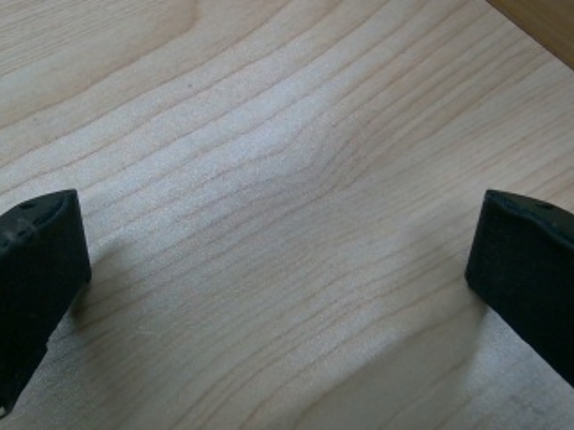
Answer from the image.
Depth comparison of the point at column 38, row 330 and the point at column 149, row 97: the farther is the point at column 149, row 97.
The distance from the camera to the point at column 58, row 95 is 0.109 m.
In camera coordinates, the point at column 494, row 332 has a depth of 0.095 m.
The camera sees the point at column 438, row 334 at a depth of 0.093 m.
Measured from the camera, the point at column 253, row 79 is 0.116 m away.
Seen from the camera, the point at column 26, row 142 lies at a depth of 0.102 m.
